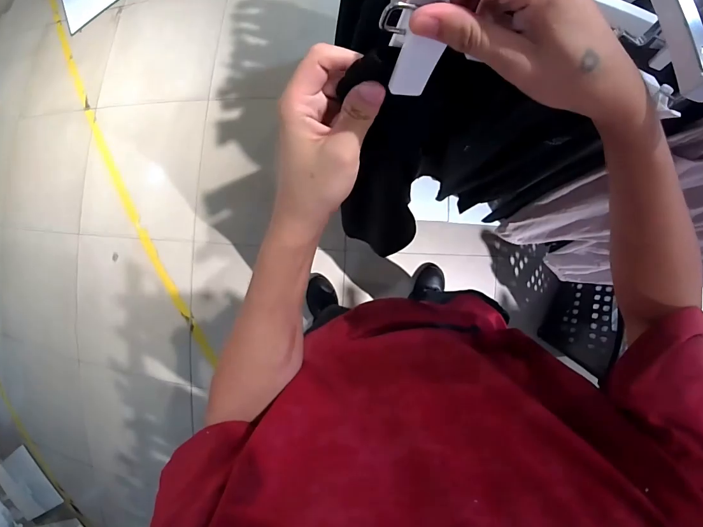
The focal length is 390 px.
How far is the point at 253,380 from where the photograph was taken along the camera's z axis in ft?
1.07

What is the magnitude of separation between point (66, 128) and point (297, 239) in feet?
6.15

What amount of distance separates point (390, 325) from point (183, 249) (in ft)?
4.08

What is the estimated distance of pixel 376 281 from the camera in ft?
4.82

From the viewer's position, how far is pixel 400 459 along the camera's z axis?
260 mm

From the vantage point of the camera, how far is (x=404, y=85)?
19.9cm

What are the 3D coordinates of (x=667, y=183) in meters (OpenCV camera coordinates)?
(0.195, -0.042, 0.177)

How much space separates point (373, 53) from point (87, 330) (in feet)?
5.96

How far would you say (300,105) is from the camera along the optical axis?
217 millimetres

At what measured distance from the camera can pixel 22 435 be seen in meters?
1.46

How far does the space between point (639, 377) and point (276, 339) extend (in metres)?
0.30

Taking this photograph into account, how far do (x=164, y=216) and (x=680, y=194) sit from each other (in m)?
1.62

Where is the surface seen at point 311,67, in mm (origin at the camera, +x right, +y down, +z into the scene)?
(-22, -114, 208)

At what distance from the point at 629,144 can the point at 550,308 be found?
4.960ft

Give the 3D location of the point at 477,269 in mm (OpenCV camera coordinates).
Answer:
(499, 28, 1491)

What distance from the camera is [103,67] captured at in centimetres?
143.2

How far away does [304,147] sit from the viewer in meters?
0.23

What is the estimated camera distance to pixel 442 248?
147.9cm
